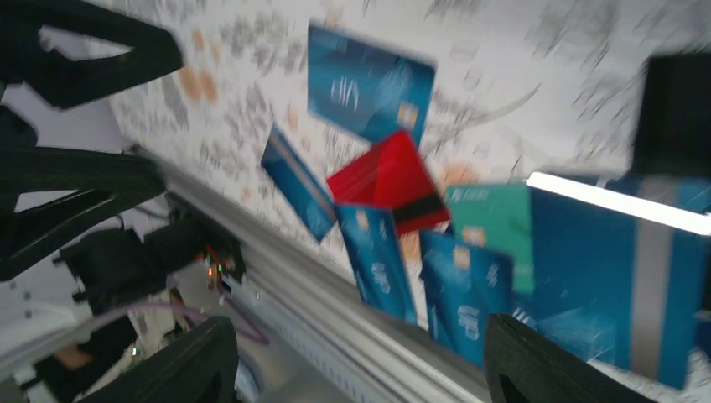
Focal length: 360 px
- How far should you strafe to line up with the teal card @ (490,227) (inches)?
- From here, 2.3 in right.
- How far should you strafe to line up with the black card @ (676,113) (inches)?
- From here, 3.6 in right.
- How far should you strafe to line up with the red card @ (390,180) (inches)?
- From here, 0.5 in right.
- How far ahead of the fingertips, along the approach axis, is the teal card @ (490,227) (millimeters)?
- 77 mm from the fingertips.
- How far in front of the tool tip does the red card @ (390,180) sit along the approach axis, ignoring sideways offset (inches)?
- Roughly 4.6 in ahead of the tips.
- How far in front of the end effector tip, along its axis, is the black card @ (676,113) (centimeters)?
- 3.8 cm or so.
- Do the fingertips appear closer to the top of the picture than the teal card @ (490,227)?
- No.
